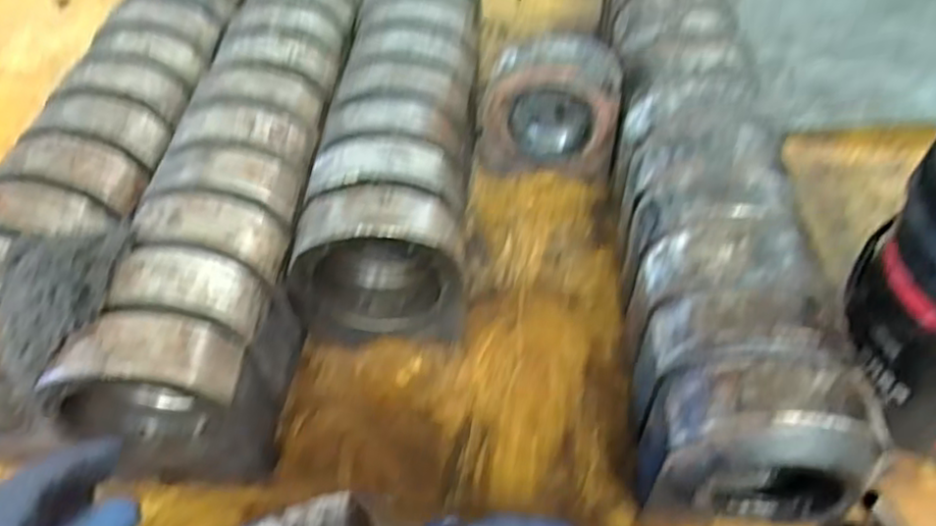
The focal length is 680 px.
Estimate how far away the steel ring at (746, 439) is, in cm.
74.2
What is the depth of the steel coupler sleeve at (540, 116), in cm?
116.0
